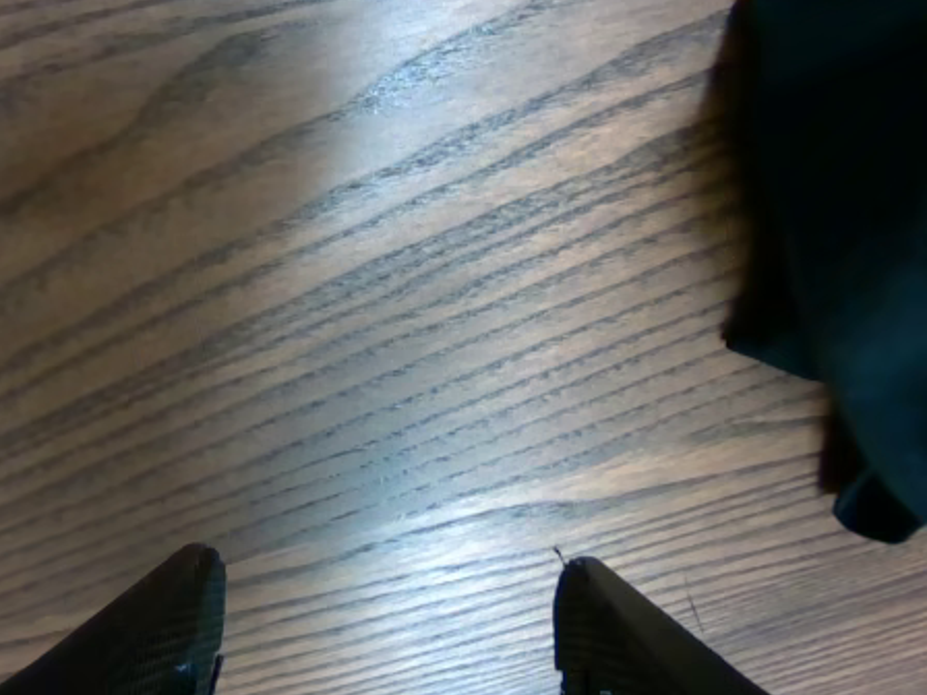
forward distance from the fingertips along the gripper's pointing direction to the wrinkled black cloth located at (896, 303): 2.4 inches
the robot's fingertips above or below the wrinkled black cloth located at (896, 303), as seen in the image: Below
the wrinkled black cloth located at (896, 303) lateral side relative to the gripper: Right
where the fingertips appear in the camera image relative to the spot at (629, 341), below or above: Below
